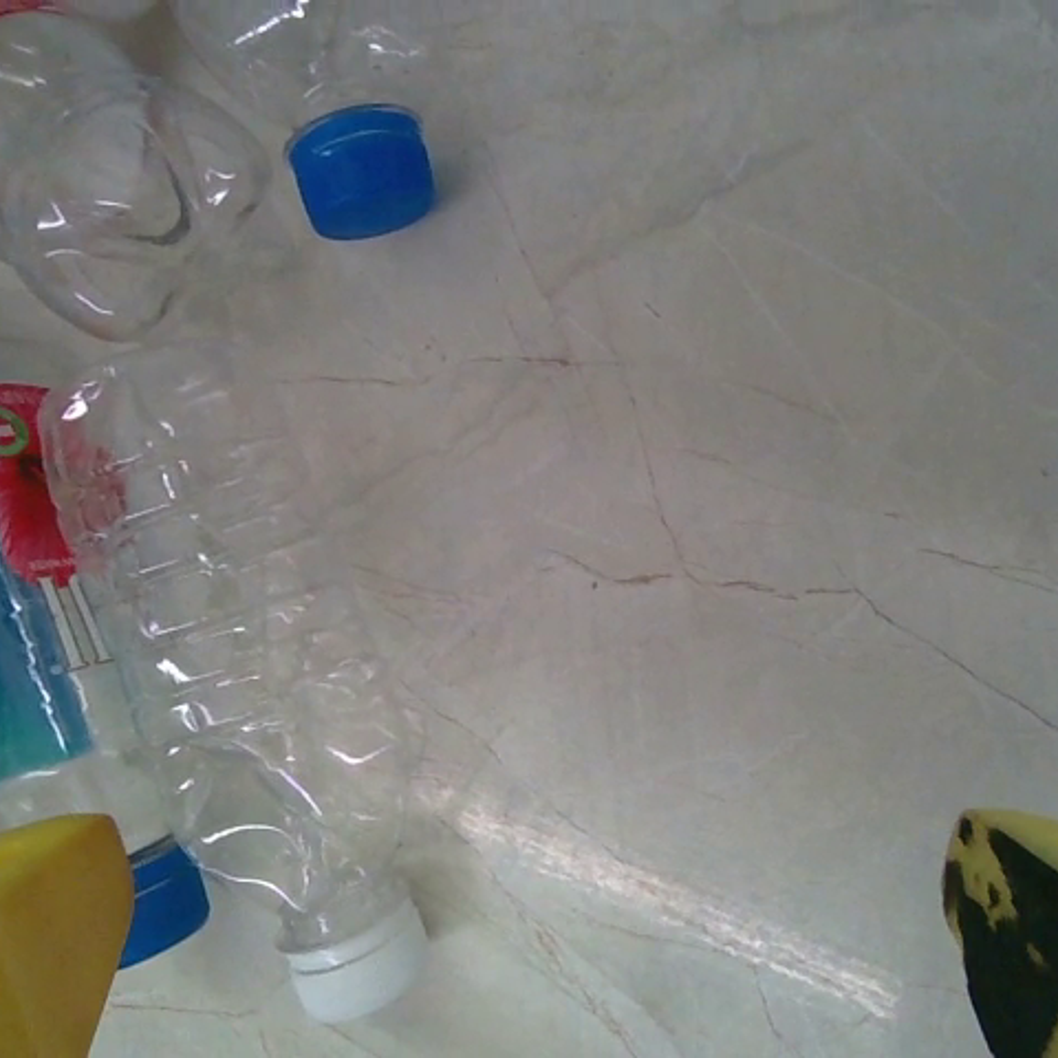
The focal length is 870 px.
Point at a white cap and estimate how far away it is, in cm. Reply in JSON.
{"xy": [347, 979], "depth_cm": 19.2}
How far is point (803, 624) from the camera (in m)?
0.18
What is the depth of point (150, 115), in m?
0.19
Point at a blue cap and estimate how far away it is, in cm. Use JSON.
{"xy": [362, 166], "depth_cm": 18.6}
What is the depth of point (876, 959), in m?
0.18
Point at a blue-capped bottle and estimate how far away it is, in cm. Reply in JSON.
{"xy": [18, 682], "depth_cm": 20.1}
